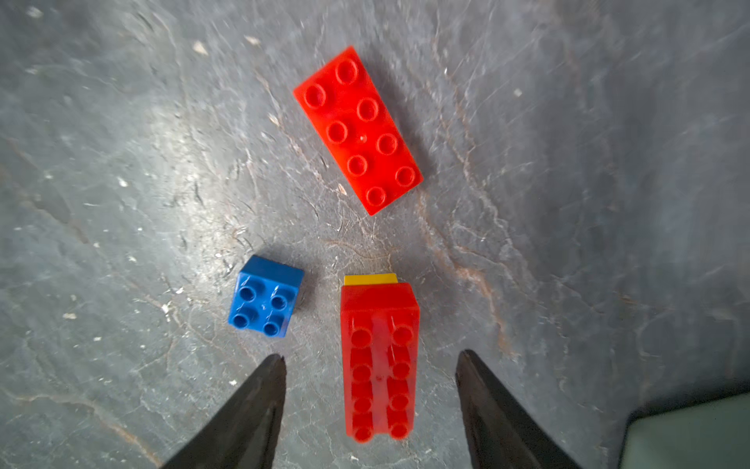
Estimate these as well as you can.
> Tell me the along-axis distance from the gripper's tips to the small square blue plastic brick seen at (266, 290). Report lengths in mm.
48 millimetres
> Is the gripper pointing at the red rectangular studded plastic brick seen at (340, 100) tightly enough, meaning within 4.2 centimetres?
no
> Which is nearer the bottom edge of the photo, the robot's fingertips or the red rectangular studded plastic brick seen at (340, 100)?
the robot's fingertips
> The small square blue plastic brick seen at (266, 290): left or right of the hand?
left
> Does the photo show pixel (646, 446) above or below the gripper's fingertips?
below
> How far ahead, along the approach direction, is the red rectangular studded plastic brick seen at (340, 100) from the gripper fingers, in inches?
2.5 inches
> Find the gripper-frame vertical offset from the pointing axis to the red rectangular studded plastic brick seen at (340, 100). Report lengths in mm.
83 millimetres up
